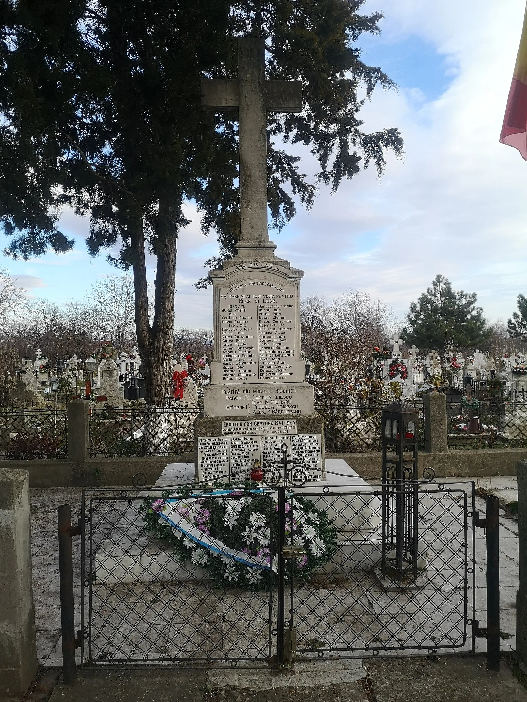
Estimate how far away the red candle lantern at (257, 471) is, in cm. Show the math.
Edge pixels: (256, 459), (256, 481)
Physical span: about 24.9 cm
Span in pixels = 481 - 459 = 22 px
Focal length: about 490 px
Depth = focal length * physical span / span in pixels = 490 * 24.9 / 22 = 554.6 cm
